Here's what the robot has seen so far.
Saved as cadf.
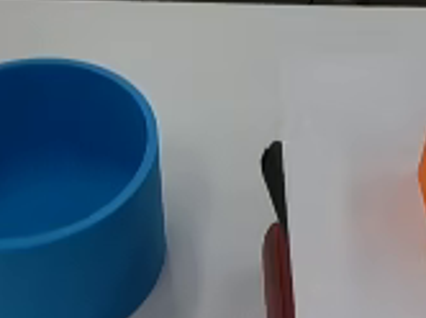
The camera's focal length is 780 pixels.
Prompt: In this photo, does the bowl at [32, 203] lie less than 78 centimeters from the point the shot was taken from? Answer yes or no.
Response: yes

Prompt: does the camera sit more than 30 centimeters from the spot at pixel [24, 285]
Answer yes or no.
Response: yes

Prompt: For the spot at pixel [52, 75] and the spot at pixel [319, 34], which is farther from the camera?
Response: spot at pixel [319, 34]

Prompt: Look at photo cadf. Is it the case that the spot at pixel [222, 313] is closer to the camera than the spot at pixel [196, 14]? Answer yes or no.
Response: yes

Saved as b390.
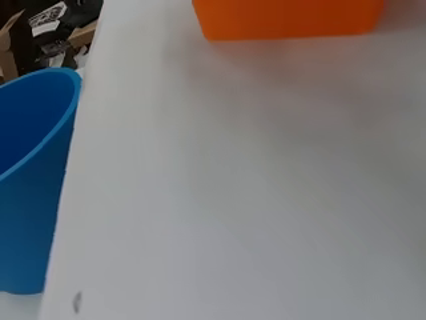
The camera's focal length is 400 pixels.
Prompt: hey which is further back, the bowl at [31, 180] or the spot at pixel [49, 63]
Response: spot at pixel [49, 63]

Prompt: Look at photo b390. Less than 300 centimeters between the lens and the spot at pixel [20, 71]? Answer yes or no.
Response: yes

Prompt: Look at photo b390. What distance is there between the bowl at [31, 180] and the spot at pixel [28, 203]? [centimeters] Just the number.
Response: 1.7

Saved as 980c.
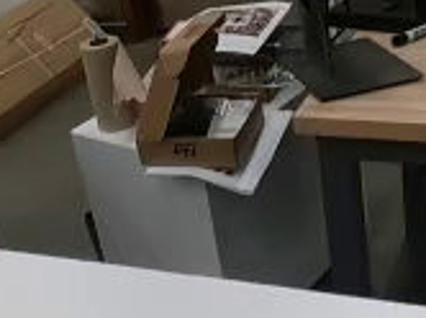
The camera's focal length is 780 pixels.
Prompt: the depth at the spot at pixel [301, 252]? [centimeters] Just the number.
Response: 183.0

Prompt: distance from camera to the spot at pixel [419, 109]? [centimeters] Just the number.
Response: 110.9

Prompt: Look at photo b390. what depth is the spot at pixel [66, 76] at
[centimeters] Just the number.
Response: 34.9

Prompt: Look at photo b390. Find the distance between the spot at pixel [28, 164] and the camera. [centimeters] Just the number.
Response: 26.3

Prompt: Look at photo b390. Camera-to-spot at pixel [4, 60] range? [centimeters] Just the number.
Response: 129.8

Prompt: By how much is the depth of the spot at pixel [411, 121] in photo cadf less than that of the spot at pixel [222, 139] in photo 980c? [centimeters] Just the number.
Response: 103.2

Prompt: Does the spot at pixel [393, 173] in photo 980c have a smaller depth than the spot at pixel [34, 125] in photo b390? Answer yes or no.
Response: no

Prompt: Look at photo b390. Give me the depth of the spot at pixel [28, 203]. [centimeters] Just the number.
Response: 27.2

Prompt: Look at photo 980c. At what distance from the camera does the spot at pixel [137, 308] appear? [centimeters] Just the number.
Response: 62.6

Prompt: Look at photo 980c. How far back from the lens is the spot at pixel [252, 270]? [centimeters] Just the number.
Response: 169.6

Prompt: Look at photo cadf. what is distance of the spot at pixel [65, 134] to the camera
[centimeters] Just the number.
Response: 57.0

